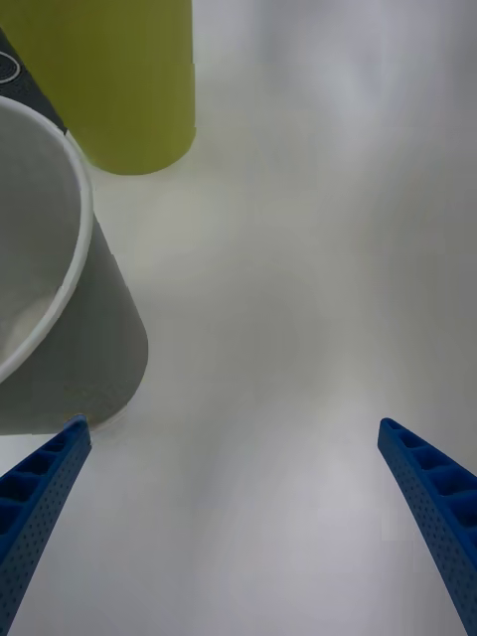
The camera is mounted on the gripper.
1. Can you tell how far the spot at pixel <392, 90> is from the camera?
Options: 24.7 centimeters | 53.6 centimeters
53.6 centimeters
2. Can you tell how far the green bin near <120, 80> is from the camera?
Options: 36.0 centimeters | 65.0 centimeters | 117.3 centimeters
36.0 centimeters
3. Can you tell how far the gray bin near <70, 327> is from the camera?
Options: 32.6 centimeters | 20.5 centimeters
20.5 centimeters
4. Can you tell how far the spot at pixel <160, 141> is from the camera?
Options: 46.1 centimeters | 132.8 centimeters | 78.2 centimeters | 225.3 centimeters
46.1 centimeters
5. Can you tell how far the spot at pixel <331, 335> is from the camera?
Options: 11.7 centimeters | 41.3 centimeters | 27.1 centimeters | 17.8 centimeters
41.3 centimeters
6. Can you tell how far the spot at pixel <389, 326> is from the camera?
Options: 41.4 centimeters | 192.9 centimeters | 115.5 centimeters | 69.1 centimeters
41.4 centimeters
